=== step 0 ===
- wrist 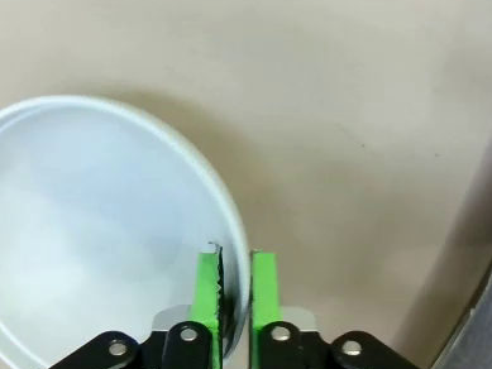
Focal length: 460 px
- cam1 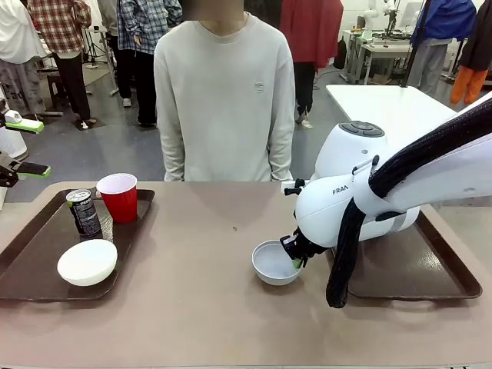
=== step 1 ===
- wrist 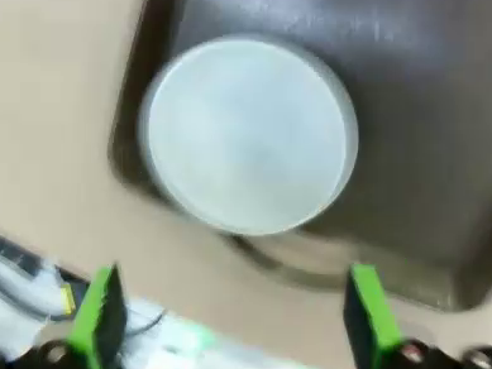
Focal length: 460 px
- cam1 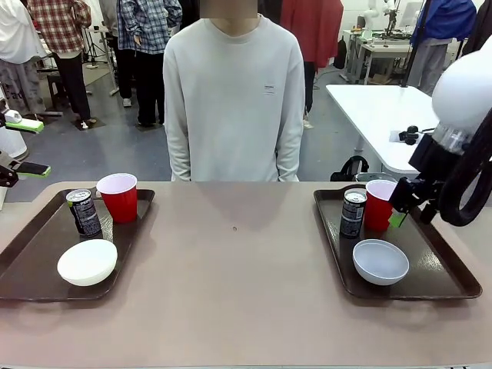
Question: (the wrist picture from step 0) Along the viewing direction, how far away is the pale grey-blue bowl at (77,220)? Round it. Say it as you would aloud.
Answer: Seventeen centimetres

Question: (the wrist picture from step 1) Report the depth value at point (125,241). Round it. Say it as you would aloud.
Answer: Thirty-six centimetres

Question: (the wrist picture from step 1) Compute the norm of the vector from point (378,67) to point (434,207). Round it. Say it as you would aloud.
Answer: Ten centimetres

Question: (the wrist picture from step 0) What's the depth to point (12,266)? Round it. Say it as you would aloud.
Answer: Eighteen centimetres

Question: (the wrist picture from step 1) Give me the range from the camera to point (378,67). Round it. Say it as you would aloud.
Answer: Twenty-seven centimetres

